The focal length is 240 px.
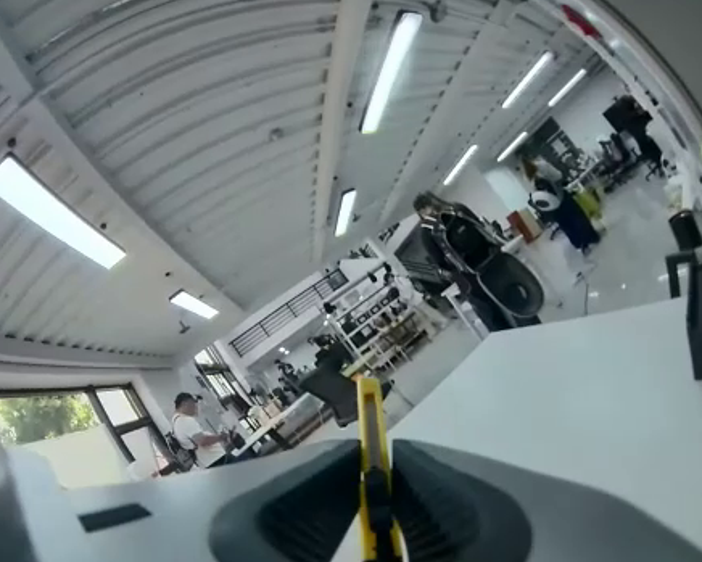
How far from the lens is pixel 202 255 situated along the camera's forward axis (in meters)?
2.962

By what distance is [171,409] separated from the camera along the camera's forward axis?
3.362m

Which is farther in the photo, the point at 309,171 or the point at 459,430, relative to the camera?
the point at 309,171

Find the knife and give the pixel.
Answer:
(372, 458)

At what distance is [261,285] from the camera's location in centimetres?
469.9

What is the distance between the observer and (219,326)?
4.483m

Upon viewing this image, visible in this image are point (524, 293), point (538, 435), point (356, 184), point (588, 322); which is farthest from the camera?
point (356, 184)

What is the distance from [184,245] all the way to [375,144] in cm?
281.0

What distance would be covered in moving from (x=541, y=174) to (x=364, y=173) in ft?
8.417

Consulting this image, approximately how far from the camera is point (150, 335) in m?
3.344

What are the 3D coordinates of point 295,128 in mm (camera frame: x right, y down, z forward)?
(-570, -1533, 2299)

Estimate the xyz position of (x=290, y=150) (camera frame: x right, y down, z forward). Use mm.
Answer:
(-661, -1412, 2536)

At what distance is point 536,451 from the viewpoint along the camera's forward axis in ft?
0.744

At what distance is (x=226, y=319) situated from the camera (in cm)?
449.1

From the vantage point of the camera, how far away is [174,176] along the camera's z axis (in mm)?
1828

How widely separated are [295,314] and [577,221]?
5.151m

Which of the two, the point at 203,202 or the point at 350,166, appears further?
the point at 350,166

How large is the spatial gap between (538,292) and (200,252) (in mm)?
3473
